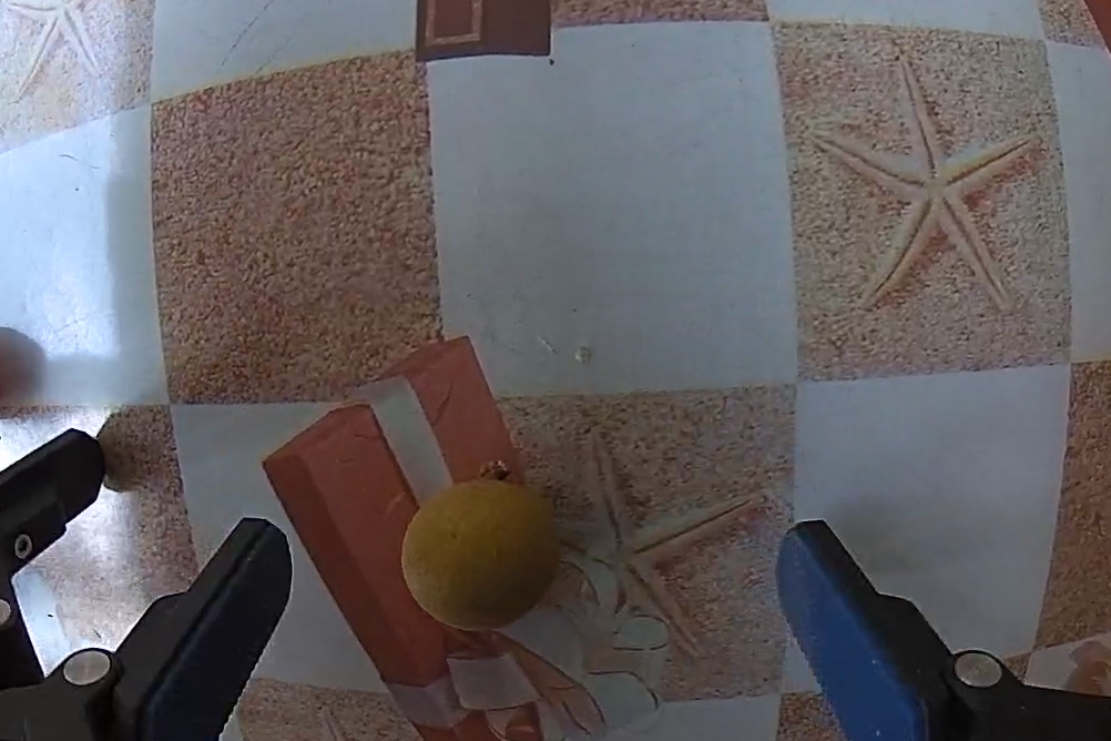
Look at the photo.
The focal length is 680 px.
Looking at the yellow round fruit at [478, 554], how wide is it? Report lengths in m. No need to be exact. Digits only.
0.03
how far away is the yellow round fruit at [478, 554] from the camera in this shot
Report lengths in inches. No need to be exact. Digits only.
5
